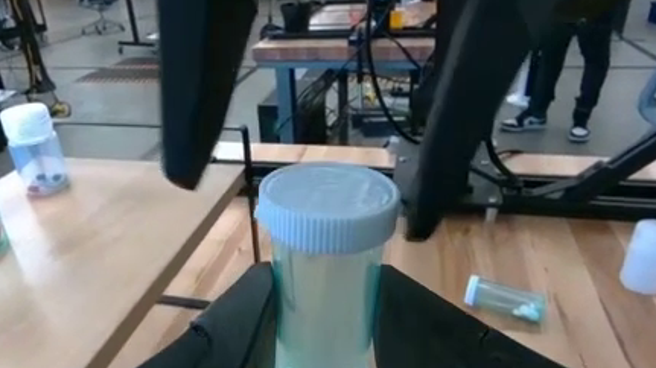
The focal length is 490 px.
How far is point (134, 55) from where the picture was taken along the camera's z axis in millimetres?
4959

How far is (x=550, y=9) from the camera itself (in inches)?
3.46

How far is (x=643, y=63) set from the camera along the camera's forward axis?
3906 millimetres

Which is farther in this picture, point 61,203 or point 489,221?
point 489,221

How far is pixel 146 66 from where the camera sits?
466.2cm

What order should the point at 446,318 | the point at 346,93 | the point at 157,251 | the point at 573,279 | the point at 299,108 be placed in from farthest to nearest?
1. the point at 346,93
2. the point at 299,108
3. the point at 573,279
4. the point at 157,251
5. the point at 446,318

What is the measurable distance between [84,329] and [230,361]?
20.2 centimetres

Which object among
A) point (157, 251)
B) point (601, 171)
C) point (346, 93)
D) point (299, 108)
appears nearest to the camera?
point (157, 251)

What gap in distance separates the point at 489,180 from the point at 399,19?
3.800 feet

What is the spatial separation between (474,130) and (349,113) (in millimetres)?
2708

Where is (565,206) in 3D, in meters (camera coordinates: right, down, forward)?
(0.269, 0.026, 0.584)

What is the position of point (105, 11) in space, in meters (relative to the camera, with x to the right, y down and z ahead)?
(-2.502, -1.943, 5.403)

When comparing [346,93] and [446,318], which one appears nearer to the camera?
[446,318]

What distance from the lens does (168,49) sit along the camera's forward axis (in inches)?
3.27

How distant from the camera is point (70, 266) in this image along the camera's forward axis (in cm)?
27.2

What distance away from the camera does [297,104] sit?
185.4 cm

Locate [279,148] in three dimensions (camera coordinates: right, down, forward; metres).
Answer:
(-0.080, -0.057, 0.797)

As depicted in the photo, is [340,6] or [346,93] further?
[346,93]

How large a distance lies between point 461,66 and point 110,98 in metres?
4.139

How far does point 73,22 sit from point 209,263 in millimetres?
5752

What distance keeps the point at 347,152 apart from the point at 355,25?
1.139 metres

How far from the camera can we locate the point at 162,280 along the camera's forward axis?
26.3 centimetres

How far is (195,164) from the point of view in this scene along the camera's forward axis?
89 mm
